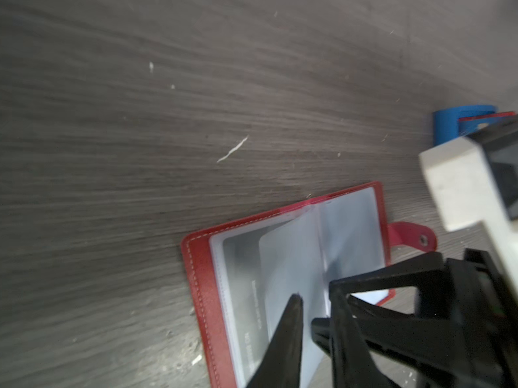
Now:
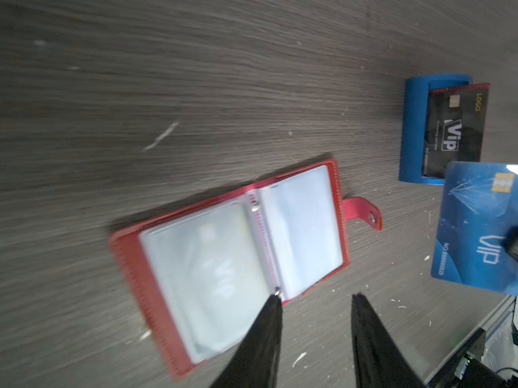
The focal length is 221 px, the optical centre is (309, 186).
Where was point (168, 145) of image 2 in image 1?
[237, 158]
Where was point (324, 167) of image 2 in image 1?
[371, 189]
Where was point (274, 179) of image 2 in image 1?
[327, 197]
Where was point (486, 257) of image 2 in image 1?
moved
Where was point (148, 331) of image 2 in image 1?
[200, 354]
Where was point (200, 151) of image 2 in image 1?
[263, 165]
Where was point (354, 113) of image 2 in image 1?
[393, 140]
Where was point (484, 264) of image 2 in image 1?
moved
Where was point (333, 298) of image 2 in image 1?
hidden
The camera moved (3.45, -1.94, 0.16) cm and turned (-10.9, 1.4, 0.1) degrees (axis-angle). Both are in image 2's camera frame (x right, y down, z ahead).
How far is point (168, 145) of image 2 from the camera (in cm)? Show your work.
Same point in image 1: (237, 158)
Lens distortion: small
Without the rotation = (237, 158) rotated by (10.9, -1.4, -0.1) degrees = (228, 113)
Disparity in x = 228 - 168 = 60 px
Pixels from centre = 228 - 309 = -81 px
Depth = (focal length · move right - pixels from centre · move ahead) / disparity = (221 · 3.45 - (-81) · 0.16) / 60 = (762.45 - (-12.96)) / 60 = 775.41 / 60 = 12.9 cm
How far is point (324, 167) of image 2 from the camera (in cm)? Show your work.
Same point in image 1: (371, 189)
Lens distortion: small
Without the rotation = (371, 189) rotated by (10.9, -1.4, -0.1) degrees = (366, 147)
Disparity in x = 366 - 324 = 42 px
Pixels from centre = 366 - 309 = 57 px
Depth = (focal length · move right - pixels from centre · move ahead) / disparity = (221 · 3.45 - 57 · 0.16) / 42 = (762.45 - 9.12) / 42 = 753.33 / 42 = 17.9 cm
